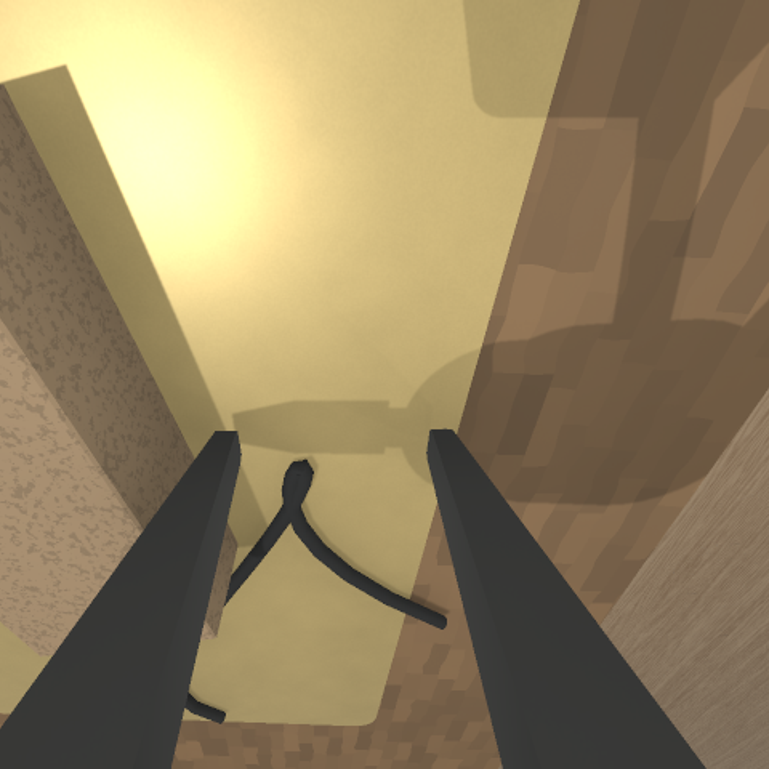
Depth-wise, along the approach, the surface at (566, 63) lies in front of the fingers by 1 centimetre.
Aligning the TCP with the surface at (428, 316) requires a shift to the right.
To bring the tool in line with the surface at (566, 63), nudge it right.
